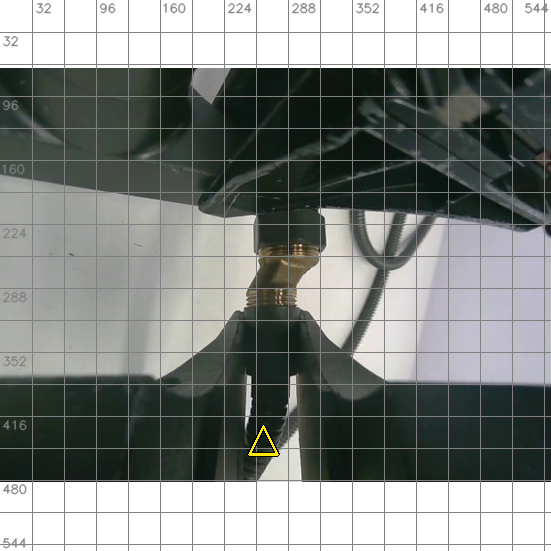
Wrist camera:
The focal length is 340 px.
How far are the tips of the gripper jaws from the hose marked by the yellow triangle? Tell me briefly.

That's about 50mm.

